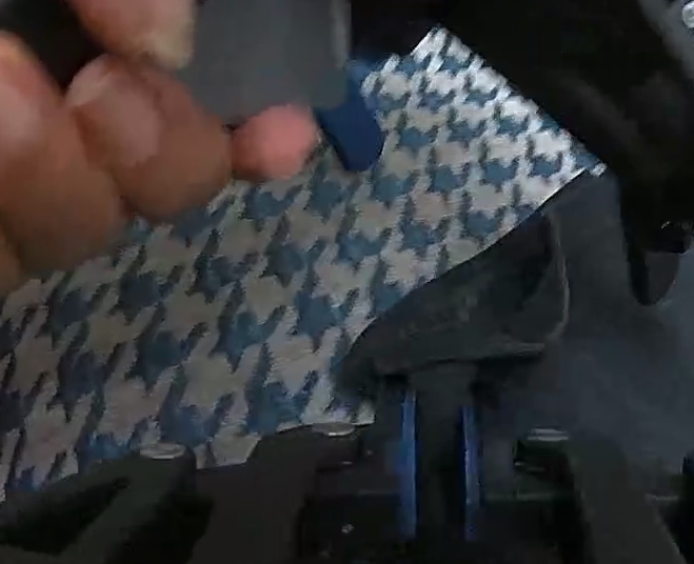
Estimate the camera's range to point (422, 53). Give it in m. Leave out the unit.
0.330

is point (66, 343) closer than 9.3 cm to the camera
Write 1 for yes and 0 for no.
0

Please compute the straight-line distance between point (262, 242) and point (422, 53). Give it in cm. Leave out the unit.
14.6

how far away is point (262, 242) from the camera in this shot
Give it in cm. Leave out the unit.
22.9

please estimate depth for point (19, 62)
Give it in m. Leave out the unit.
0.087

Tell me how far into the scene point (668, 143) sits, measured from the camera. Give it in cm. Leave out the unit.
13.6

